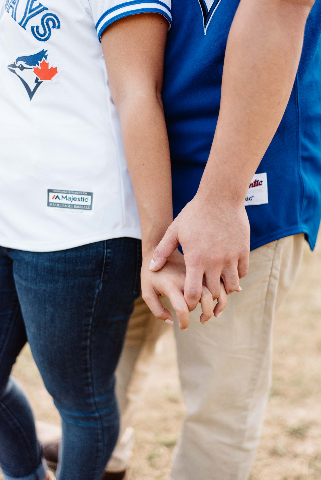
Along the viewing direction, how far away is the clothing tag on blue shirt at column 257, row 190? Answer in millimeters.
1035
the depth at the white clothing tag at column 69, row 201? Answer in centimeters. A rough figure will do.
100
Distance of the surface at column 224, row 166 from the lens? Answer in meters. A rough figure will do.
0.89
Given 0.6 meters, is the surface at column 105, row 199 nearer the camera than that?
no
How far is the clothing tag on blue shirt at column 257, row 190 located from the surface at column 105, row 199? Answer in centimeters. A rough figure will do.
24
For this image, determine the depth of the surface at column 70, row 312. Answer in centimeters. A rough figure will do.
104
